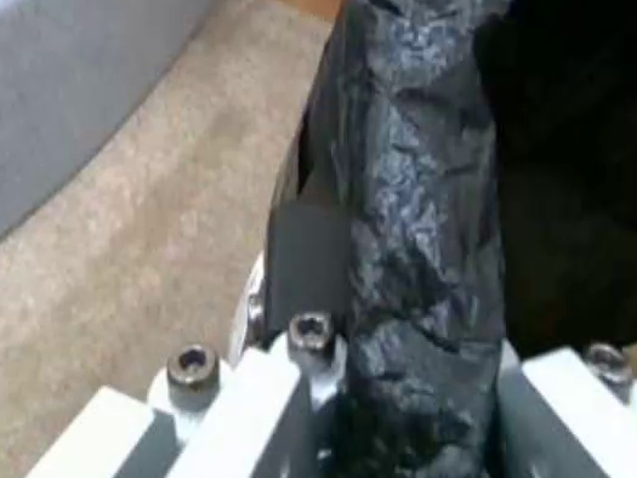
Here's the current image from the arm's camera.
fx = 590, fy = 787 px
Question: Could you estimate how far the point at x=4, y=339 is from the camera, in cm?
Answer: 50.9 centimeters

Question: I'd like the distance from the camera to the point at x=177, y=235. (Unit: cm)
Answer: 59.3 centimeters

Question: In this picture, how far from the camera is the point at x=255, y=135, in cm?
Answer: 68.6 centimeters

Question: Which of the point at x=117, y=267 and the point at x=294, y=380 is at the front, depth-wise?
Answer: the point at x=294, y=380

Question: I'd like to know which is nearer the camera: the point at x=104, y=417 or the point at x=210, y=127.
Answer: the point at x=104, y=417

